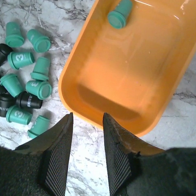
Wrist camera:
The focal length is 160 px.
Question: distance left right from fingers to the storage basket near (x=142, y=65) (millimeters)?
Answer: right: 101

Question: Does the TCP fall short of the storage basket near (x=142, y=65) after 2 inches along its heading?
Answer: Yes

